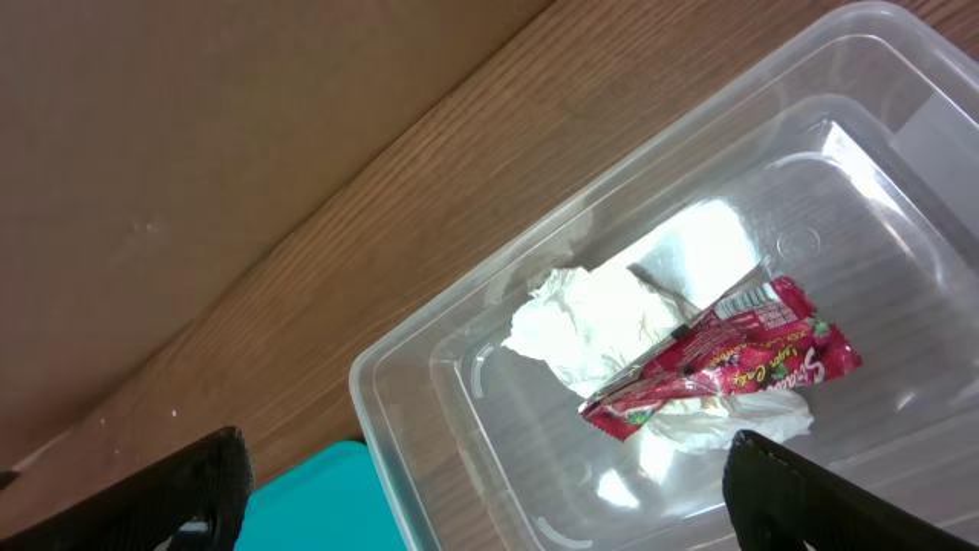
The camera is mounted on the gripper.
The left-right offset of the red wrapper at [756, 346] with respect to the end effector is 14 cm to the right.
The fingertips would come level with the red wrapper at [756, 346] after a forward move of 14 cm.
